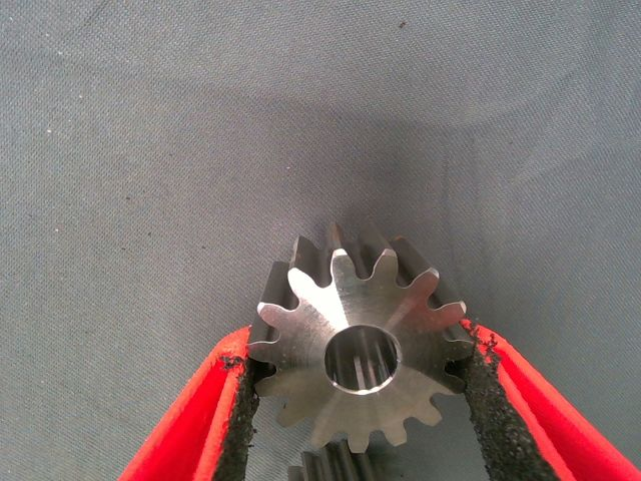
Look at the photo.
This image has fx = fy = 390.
The depth of point x=563, y=53 is 0.133 meters.
From the viewpoint of this photo, the smaller gear located at x=341, y=301 is 0.077 meters away.
The real-world distance between point x=519, y=175 and the smaller gear located at x=341, y=301 is approximately 0.099 meters.
The range from the camera to point x=219, y=87 is 0.117 meters.
A string stretched from point x=458, y=290 to point x=563, y=53 would measure 0.091 meters.
The distance from the camera to point x=150, y=410 is 0.134 meters.
From where the picture was taken, point x=458, y=290 is about 0.147 meters away.
Of point x=519, y=175 and point x=603, y=333, the shallower in depth is point x=519, y=175.
